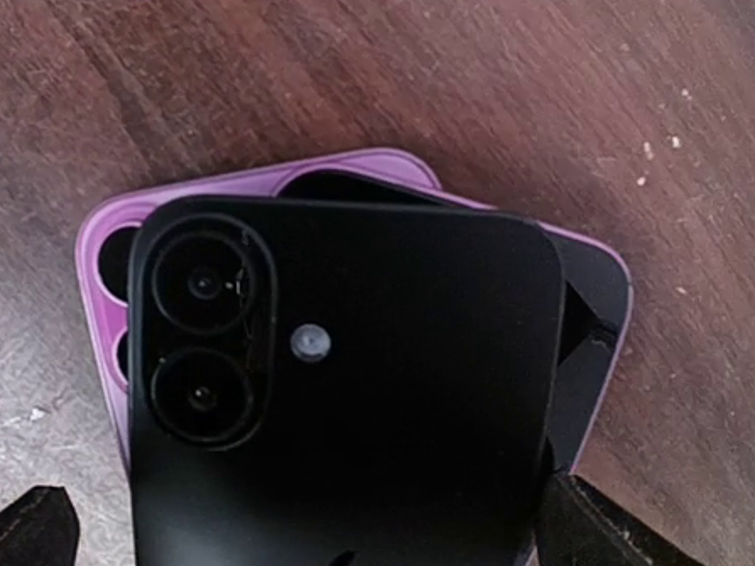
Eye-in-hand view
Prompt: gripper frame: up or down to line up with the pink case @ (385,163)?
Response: Up.

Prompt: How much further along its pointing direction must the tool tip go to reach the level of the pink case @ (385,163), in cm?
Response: About 3.3 centimetres.

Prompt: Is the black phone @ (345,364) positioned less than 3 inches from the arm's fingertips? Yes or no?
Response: Yes.

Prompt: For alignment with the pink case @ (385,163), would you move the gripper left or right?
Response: Right.

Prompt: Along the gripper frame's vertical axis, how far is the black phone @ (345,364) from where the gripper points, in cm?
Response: Up: 3.1 centimetres.

